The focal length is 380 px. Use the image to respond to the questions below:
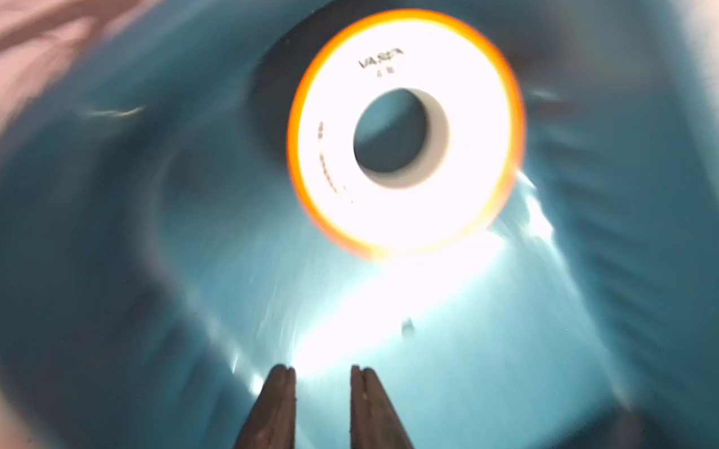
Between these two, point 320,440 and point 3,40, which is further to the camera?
point 320,440

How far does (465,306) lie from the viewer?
0.163 m

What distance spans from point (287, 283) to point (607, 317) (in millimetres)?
129

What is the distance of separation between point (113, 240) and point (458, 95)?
0.119 meters

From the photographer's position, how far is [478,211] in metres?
0.119

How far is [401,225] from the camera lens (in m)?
0.119

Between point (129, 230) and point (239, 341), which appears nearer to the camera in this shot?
point (129, 230)

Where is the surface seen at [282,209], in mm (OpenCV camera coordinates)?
(-29, -6, 138)

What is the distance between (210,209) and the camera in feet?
0.436

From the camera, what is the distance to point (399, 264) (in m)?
0.153

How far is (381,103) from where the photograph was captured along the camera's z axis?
5.11 inches

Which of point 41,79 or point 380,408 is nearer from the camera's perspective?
point 380,408

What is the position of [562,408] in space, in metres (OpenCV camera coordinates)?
(0.087, 0.073, 0.186)

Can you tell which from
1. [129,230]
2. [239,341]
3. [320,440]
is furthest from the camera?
[320,440]

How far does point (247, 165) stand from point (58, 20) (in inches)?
2.96

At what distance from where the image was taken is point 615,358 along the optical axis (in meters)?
0.178

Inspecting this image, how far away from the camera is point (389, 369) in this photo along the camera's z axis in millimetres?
167

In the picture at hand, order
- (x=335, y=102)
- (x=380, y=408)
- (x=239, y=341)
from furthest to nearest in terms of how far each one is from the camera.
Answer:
(x=239, y=341)
(x=335, y=102)
(x=380, y=408)

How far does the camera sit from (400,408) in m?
0.174

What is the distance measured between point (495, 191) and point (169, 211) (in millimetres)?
109

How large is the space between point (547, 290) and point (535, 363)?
3.2 cm

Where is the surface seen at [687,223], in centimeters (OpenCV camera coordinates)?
(8.9, -0.1, 11.3)

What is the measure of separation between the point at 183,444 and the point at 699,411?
0.184 metres
